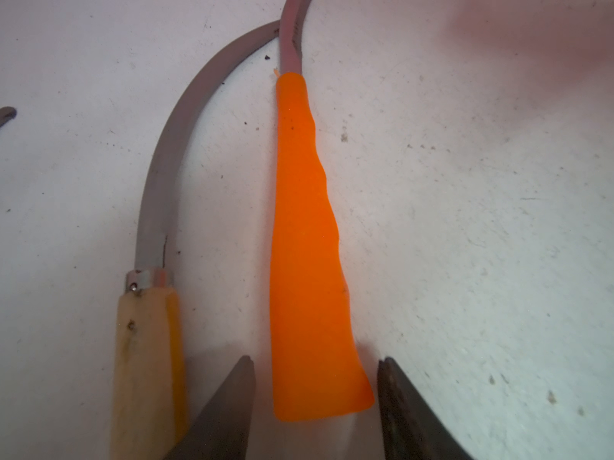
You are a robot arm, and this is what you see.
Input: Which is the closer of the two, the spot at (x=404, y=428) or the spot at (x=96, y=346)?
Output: The spot at (x=404, y=428).
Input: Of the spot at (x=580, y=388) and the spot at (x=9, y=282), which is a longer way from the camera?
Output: The spot at (x=9, y=282).
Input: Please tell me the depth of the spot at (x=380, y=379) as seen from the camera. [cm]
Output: ~9.1 cm.
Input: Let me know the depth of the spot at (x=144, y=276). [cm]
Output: ~9.9 cm.
